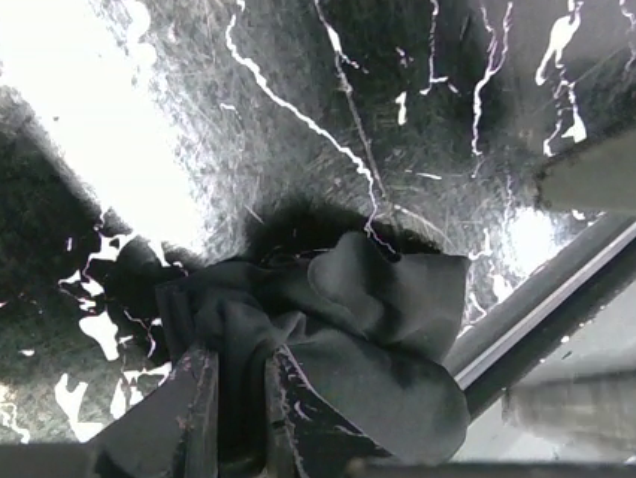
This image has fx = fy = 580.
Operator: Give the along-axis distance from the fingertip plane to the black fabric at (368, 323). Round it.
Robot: 1 centimeter
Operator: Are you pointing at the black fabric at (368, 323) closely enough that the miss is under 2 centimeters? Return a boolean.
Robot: False
